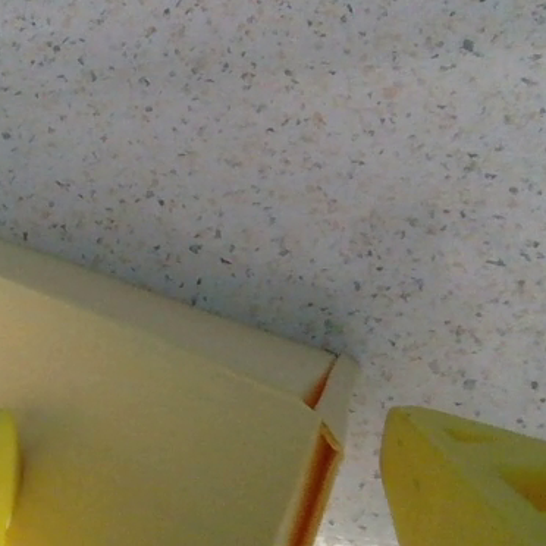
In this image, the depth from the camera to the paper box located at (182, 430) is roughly 0.096 metres.
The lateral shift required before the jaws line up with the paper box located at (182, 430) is 0.003 metres to the left.
